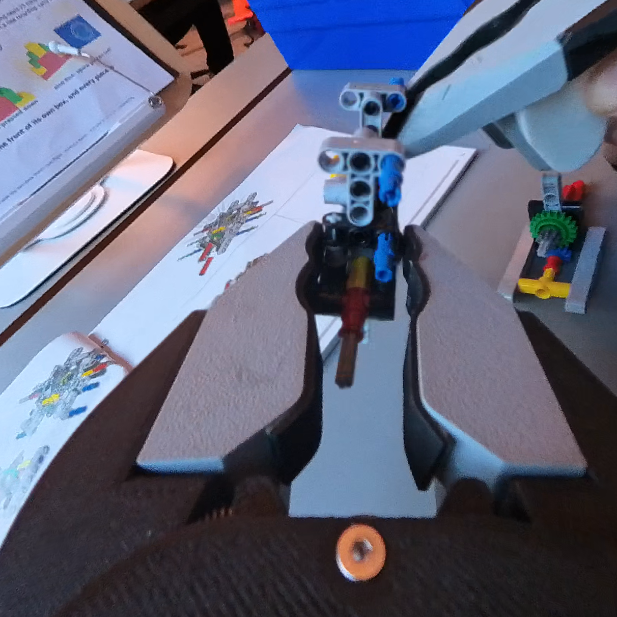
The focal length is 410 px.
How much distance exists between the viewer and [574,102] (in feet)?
0.415

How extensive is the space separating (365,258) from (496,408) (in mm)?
62

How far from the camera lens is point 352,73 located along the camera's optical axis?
43.5 cm

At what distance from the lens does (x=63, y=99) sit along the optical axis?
38.3 centimetres

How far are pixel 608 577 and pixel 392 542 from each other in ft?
0.083

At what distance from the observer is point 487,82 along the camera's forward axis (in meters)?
0.117

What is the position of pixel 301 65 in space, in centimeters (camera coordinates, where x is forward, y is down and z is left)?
(49.6, -31.0, 0.5)

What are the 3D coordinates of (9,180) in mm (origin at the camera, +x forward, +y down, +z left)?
(362, -107, 235)

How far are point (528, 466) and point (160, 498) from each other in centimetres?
5.5

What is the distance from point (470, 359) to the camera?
0.260 ft

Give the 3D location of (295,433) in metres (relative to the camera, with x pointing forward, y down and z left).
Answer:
(0.074, 0.021, 0.001)

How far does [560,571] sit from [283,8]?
0.528 m

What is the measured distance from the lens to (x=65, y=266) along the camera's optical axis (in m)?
0.443

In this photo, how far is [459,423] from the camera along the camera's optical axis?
2.69 inches

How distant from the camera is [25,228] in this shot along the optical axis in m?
0.359

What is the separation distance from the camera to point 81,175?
0.377 metres

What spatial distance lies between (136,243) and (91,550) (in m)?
0.380
